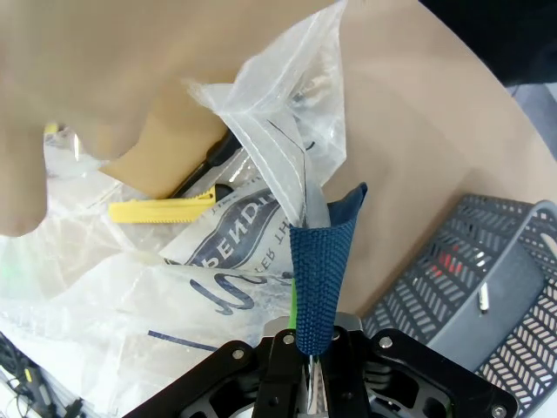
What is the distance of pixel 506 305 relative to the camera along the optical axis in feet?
1.068

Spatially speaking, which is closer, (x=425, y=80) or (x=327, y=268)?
(x=327, y=268)

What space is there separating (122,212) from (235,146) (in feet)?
0.462

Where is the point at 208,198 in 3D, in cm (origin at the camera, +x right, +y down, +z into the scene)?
(-6.7, -1.7, 29.4)

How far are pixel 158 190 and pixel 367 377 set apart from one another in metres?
0.277

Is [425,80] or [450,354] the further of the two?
[450,354]

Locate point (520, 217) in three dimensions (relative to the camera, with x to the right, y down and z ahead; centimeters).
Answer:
(18.2, 0.1, 18.7)

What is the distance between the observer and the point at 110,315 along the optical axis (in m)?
0.354

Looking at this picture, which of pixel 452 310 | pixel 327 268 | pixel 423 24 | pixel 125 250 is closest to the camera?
pixel 327 268

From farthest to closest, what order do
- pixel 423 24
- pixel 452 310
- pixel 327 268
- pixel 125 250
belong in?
1. pixel 125 250
2. pixel 423 24
3. pixel 452 310
4. pixel 327 268

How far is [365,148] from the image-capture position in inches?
11.90

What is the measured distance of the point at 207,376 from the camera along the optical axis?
0.083 meters

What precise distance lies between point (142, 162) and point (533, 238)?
0.419 m

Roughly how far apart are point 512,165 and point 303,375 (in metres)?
0.356

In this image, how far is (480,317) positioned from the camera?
0.331 metres

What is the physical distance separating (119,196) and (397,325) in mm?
319

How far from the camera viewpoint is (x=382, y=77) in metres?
0.286

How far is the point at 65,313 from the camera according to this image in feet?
1.192

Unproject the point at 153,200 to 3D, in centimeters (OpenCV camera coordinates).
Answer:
(-12.7, -1.5, 30.2)

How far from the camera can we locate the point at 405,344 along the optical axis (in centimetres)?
8.8

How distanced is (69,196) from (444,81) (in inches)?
17.84

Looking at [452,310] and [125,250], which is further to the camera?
[125,250]

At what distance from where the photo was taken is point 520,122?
28.3cm
